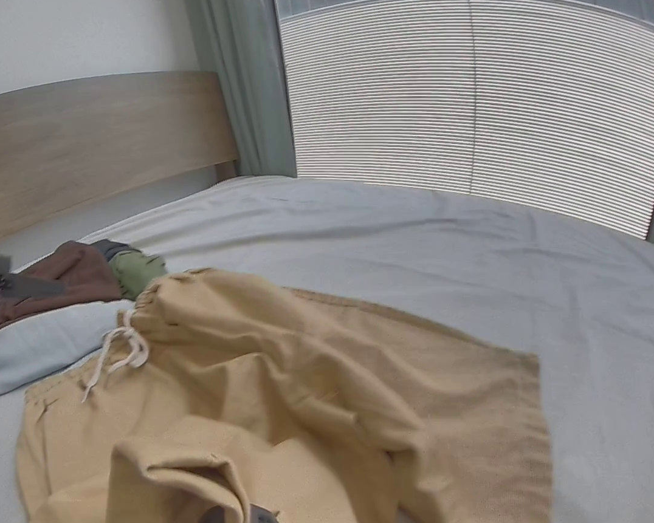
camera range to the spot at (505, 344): 31.9 cm
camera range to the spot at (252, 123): 123.6 cm
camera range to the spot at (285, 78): 122.0 cm
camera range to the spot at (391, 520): 14.0 cm
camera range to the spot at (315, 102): 121.8 cm
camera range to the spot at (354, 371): 18.0 cm
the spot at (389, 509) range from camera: 14.3 cm
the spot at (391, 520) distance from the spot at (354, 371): 8.9 cm
